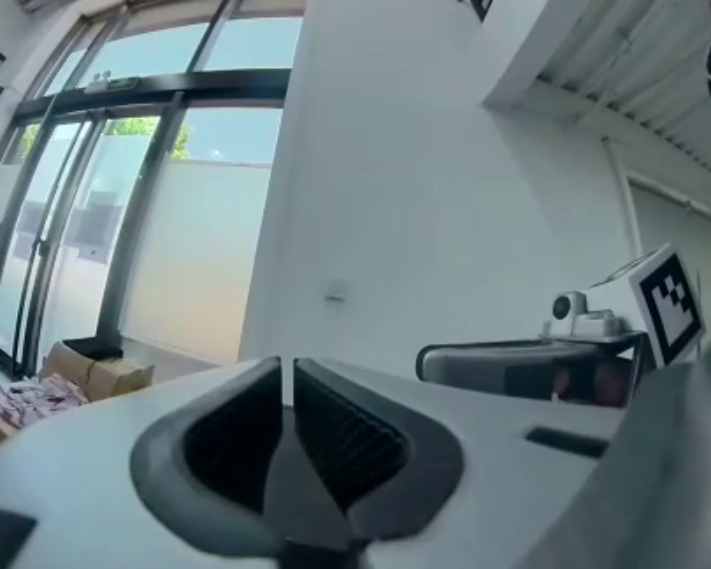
Input: Work out how far the point at (448, 151) is from the camera's viewpoint. Give it in m. No need to be exact.
Output: 1.3 m.
Input: Depth to the point at (93, 194), please. Give it in m. No need to be exact.
Output: 1.3 m.
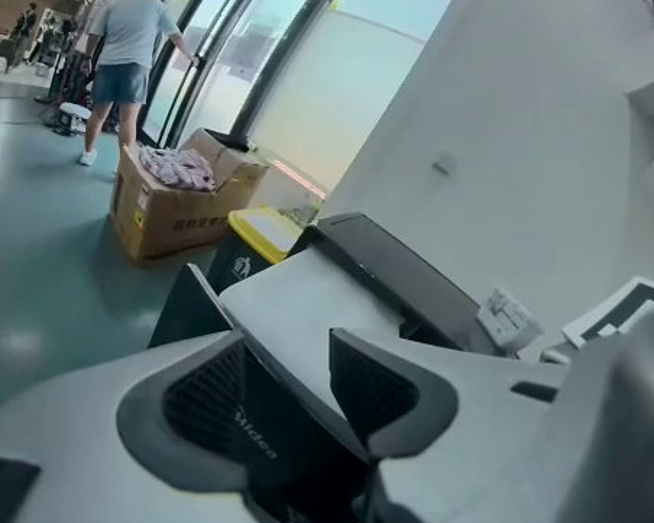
Input: Work out how far the point at (381, 78) is from the camera's viewpoint. Give it in m. No need to be exact.
Output: 1.1 m.
Input: Depth to the point at (256, 267), please. Give it in m. No need to be exact.
Output: 0.8 m.
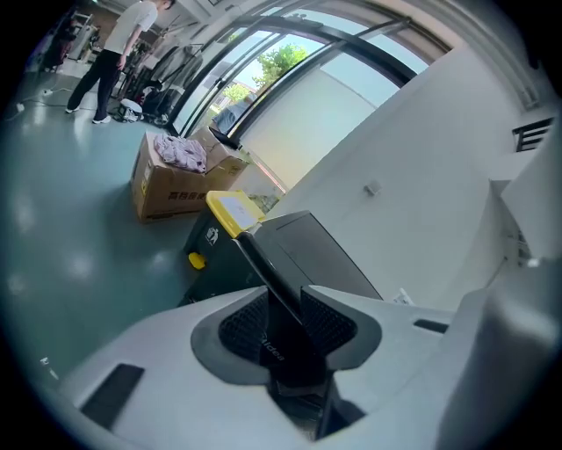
Input: Work out how far the point at (363, 110) is from the camera's viewpoint. Give it in m. No need to be exact.
Output: 0.9 m.
Input: Depth to the point at (231, 211), please. Give it in m. No need to be exact.
Output: 0.7 m.
